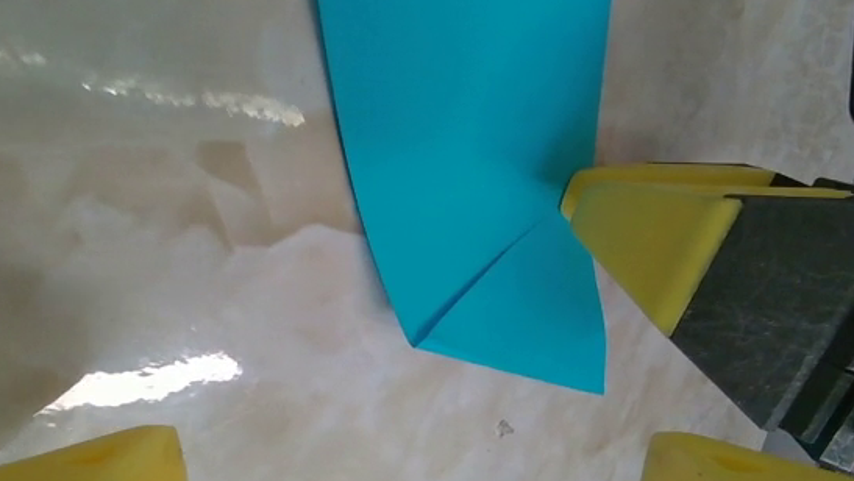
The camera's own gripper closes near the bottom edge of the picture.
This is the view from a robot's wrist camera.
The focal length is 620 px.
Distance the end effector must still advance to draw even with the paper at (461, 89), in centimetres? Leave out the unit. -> 7.6
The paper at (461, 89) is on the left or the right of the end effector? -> right
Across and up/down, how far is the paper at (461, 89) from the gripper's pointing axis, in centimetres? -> 1.1 right and 3.9 up
